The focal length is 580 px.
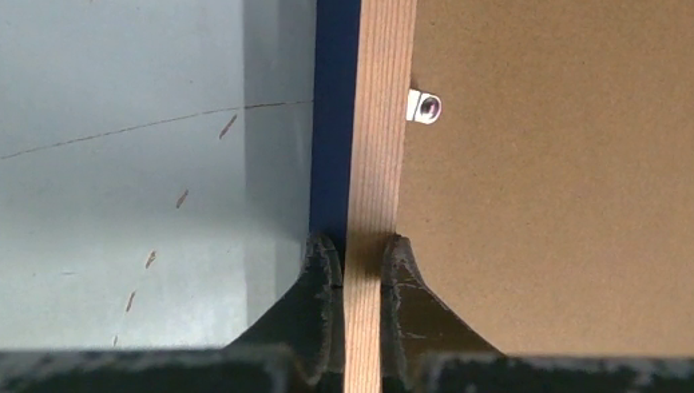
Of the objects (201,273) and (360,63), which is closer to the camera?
(360,63)

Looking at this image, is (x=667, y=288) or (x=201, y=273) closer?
(x=201, y=273)

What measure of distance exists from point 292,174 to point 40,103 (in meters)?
0.058

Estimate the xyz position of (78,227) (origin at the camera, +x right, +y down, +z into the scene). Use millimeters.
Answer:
(-56, 6, 122)

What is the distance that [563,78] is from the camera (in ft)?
0.576

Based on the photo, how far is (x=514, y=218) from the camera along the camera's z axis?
0.187 m

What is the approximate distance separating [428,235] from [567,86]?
0.066m

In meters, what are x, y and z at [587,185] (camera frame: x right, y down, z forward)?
(0.087, -0.004, 0.204)

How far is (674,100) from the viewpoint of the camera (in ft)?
0.712

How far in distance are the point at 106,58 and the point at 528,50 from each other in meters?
0.112

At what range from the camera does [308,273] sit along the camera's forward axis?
115 millimetres

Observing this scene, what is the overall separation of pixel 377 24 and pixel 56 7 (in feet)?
0.200

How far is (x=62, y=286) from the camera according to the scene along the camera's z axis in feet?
0.410

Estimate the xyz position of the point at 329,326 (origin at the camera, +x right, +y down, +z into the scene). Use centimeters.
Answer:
(-0.3, 2.0, 9.0)

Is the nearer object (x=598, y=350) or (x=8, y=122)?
(x=8, y=122)

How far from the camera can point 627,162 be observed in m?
0.214

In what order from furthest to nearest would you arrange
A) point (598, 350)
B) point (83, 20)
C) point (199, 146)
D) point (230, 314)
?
point (598, 350) → point (230, 314) → point (199, 146) → point (83, 20)

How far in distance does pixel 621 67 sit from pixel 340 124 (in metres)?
0.116

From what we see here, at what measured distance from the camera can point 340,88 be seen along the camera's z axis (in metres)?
0.128

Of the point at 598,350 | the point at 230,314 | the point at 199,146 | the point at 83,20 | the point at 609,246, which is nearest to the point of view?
the point at 83,20

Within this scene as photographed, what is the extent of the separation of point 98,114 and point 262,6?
41 millimetres

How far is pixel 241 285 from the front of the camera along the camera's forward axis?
0.150 meters

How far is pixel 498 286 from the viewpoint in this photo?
0.644 feet
